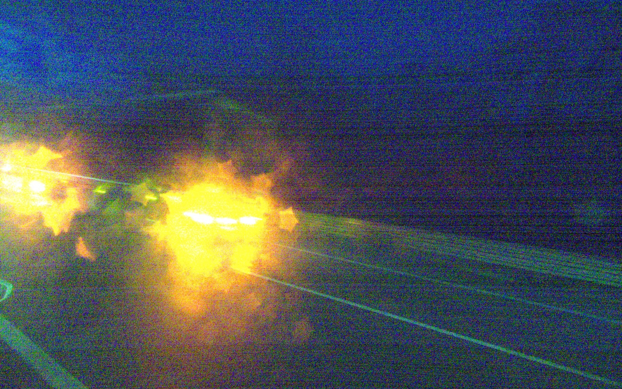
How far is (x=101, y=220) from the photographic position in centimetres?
1041

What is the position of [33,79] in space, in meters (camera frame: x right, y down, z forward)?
(-14.70, -6.25, 16.82)

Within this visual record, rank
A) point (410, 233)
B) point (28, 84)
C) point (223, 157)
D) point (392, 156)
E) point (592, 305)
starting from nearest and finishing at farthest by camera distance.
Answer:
point (223, 157)
point (592, 305)
point (410, 233)
point (28, 84)
point (392, 156)

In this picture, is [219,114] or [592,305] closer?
[219,114]

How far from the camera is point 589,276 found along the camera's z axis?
912 centimetres

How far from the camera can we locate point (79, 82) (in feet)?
56.1

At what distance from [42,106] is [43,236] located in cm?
993

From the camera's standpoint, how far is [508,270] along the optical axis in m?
10.2

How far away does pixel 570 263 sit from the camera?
9396 mm

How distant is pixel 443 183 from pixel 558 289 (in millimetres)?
13838

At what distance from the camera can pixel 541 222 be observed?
15927 mm

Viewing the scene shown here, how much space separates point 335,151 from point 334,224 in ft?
36.8

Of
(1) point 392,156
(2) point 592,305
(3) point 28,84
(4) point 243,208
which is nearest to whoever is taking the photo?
(4) point 243,208

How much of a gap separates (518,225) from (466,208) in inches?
226

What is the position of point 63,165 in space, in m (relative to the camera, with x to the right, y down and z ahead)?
(-9.71, -1.40, 12.46)

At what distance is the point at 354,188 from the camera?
76.5 feet

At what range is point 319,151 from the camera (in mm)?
29170

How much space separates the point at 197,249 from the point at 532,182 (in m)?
20.1

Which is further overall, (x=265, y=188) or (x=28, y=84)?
(x=28, y=84)

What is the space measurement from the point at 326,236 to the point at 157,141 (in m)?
7.45

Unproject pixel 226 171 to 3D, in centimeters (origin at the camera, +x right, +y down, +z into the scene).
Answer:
(-212, -75, 787)

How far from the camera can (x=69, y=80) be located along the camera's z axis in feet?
54.8

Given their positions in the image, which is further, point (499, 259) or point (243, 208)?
point (499, 259)
